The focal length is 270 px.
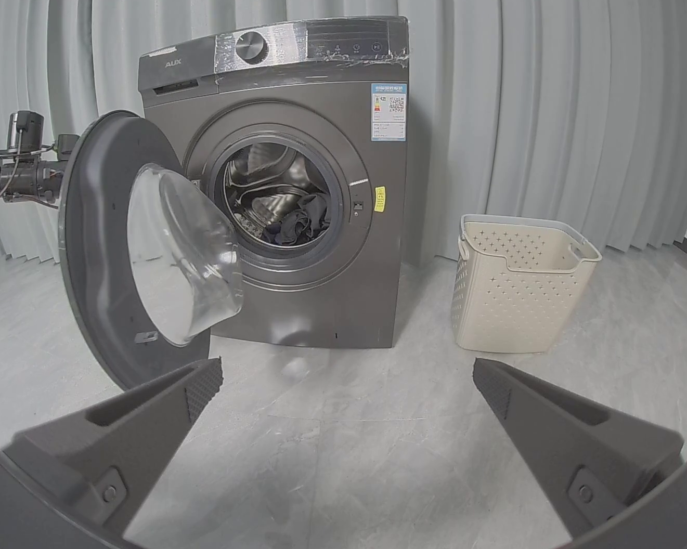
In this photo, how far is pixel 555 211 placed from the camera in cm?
102.8

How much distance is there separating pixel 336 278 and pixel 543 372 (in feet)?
2.229

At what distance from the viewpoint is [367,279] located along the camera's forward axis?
2.184 ft

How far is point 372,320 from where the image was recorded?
74.3 cm

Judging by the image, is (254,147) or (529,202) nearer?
(254,147)

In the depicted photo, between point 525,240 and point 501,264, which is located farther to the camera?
point 525,240

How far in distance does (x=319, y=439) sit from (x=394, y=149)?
66.6 cm

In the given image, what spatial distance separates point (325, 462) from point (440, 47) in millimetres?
1272

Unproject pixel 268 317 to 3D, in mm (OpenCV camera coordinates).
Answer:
(-215, 128, 772)

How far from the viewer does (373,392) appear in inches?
27.92

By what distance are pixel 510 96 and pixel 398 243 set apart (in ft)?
2.700

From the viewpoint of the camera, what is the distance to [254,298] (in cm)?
73.4

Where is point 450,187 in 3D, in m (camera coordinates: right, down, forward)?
(0.448, -0.352, 1.036)

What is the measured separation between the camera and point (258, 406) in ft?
2.207

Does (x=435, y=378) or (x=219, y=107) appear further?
(x=435, y=378)

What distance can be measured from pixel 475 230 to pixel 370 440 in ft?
2.210

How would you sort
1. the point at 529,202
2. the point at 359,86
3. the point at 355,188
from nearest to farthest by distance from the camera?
the point at 359,86 → the point at 355,188 → the point at 529,202

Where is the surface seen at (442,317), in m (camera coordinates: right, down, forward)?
(0.346, 0.157, 0.927)

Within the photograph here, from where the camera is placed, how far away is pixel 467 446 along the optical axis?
1.832ft

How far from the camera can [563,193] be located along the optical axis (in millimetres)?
992

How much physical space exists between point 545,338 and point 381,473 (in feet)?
1.944

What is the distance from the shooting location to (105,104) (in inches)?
31.50

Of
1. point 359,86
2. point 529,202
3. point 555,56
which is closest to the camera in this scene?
point 359,86
